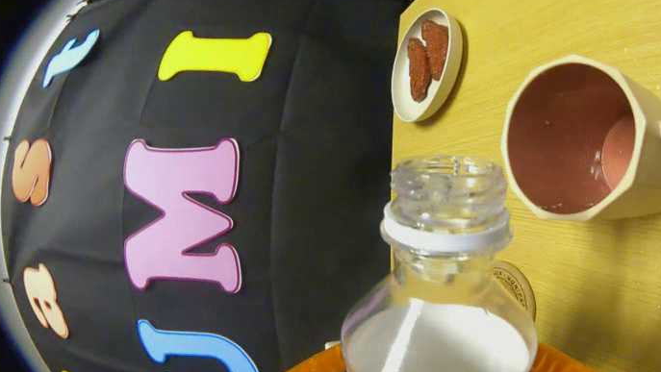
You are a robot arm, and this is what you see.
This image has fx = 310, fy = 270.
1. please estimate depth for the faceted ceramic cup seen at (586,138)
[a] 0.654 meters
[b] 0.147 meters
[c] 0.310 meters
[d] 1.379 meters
b
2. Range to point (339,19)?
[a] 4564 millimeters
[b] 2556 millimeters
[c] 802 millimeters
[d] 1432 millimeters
c
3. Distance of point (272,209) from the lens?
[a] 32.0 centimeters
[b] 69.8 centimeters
b
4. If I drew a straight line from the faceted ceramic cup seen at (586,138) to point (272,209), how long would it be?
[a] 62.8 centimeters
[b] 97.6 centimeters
a
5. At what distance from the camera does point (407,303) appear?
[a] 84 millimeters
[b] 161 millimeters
a
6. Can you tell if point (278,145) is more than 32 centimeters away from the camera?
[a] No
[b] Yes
b
